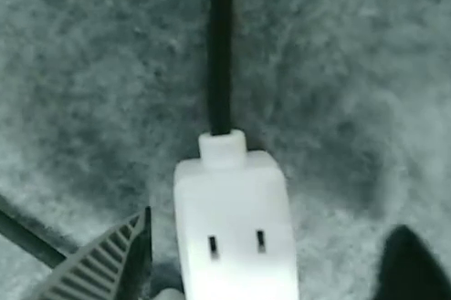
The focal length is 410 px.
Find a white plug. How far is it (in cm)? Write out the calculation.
Location: (234, 220)
Edges: (178, 244), (292, 230)
Size in the image = √((292 - 178)² + (244 - 230)²) = 115 px
Physical size ≈ 2.9 cm
Distance from the camera = focal length × physical size / size in the image = 410 × 2.9 / 115 = 10.3 cm
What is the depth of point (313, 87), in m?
0.110
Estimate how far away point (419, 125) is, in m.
0.115
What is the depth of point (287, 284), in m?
0.108
